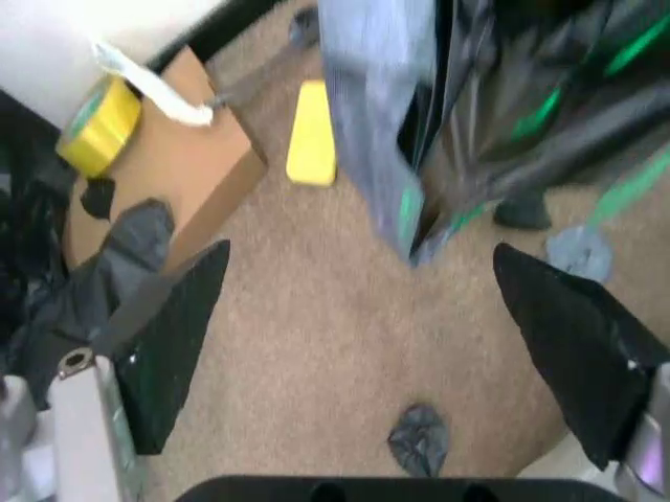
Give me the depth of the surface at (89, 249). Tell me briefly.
About 471 mm from the camera.
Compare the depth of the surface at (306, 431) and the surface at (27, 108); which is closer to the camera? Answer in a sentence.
That would be the surface at (306, 431).
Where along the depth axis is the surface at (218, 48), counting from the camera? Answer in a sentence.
I'd say 557 mm.
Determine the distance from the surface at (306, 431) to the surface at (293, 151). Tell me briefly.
279 mm
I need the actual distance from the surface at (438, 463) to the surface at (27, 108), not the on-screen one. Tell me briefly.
Close to 675 mm.
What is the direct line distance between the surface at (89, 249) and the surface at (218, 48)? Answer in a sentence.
It's about 306 mm.
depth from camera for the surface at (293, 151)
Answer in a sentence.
The camera is 475 mm from the surface at (293, 151).
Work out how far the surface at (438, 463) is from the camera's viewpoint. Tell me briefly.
Maybe 370 mm.
